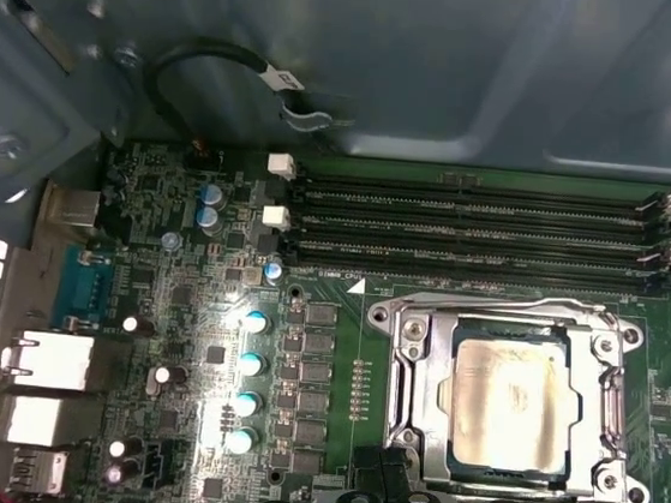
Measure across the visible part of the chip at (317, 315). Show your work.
True size ~ 1.1 cm
Edge pixels: (306, 315), (336, 315)
Size in pixels = 336 - 306 = 30 px
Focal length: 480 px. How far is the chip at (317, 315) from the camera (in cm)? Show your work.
Distance = focal length * true size / size in pixels = 480 * 1.1 / 30 = 17.6 cm
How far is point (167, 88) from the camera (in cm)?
15.3
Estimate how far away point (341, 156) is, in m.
0.189
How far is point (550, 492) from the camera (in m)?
0.161
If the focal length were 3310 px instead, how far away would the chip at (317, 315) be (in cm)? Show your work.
Distance = focal length * true size / size in pixels = 3310 * 1.1 / 30 = 121.4 cm
